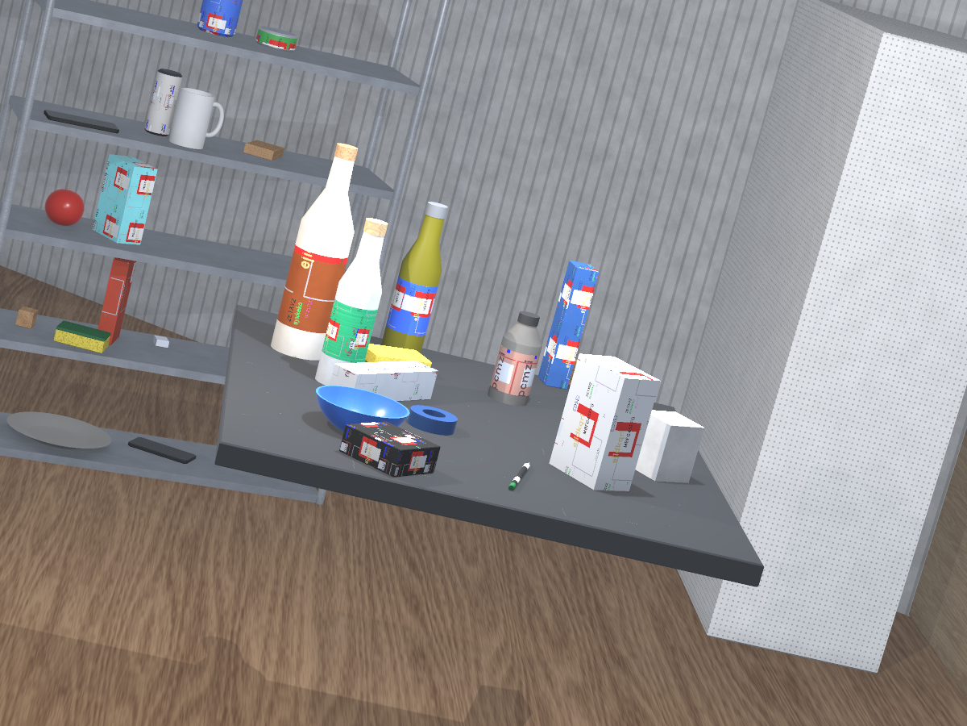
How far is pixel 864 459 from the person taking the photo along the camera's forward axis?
198.60 inches

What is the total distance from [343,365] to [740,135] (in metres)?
2.661

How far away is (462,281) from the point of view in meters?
6.085

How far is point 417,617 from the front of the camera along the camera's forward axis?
4761 mm

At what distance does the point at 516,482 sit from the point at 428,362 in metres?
0.470

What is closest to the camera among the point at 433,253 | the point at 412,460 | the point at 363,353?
the point at 412,460

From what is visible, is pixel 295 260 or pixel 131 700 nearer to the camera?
pixel 295 260

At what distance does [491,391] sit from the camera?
136.72 inches

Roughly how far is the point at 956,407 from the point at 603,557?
35.68 inches

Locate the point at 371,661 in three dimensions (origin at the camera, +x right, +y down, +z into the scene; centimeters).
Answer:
(-20.4, 54.7, 445.9)

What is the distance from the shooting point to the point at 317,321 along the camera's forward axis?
3.399m

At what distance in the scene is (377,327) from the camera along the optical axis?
620.4cm

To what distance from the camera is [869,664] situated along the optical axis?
5156mm

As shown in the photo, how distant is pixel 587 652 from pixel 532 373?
147.2 centimetres

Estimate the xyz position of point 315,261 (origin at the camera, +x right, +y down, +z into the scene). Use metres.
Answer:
(-0.233, -0.140, 3.376)

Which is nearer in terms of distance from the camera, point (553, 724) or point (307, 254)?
point (307, 254)

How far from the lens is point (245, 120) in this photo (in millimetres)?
6321
